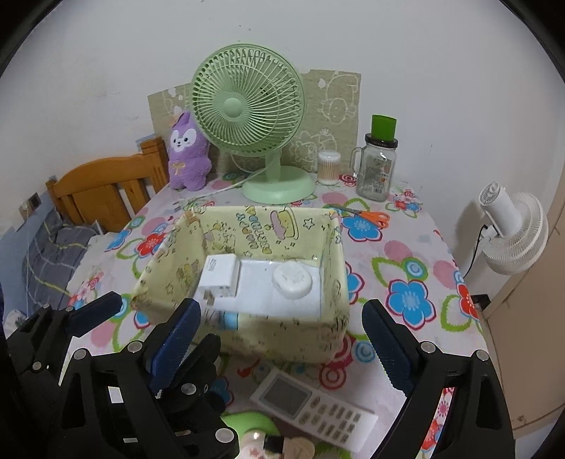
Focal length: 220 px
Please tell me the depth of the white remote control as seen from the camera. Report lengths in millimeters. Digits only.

163

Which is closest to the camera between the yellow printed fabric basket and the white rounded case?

yellow printed fabric basket

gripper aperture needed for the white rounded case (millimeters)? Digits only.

46

